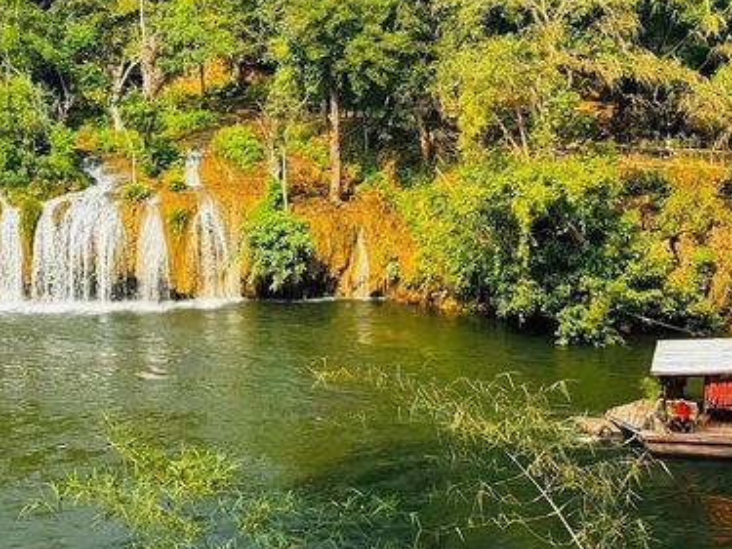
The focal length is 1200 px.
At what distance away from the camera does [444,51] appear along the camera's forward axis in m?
39.8

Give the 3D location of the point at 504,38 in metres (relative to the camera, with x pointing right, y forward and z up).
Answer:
(4.26, 36.44, 7.26)

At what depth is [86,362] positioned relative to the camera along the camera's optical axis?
104 feet

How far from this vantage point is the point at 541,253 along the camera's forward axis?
113ft

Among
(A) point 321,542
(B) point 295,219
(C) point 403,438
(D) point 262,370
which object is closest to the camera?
(A) point 321,542

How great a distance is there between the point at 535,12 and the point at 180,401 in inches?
645

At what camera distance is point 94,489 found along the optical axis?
10.1m

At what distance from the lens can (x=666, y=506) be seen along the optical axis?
21929 mm

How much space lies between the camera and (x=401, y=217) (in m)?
40.9

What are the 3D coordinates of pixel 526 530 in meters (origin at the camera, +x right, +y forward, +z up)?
(2.79, 20.81, -4.46)

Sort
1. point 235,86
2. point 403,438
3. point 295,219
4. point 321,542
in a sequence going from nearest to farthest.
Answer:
1. point 321,542
2. point 403,438
3. point 295,219
4. point 235,86

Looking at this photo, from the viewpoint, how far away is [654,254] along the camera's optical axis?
34.2m

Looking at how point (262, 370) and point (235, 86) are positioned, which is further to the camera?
point (235, 86)

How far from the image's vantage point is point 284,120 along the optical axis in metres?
47.3

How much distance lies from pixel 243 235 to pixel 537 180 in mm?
11364

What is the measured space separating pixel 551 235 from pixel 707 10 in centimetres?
1025

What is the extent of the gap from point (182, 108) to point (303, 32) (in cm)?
1464

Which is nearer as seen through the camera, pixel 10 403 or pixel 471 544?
pixel 471 544

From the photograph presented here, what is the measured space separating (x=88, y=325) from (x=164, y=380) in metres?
7.09

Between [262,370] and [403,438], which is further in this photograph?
[262,370]

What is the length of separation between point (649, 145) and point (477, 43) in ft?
23.0

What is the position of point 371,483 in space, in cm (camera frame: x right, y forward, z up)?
(12, 2330, -405)

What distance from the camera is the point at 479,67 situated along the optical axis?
3541cm
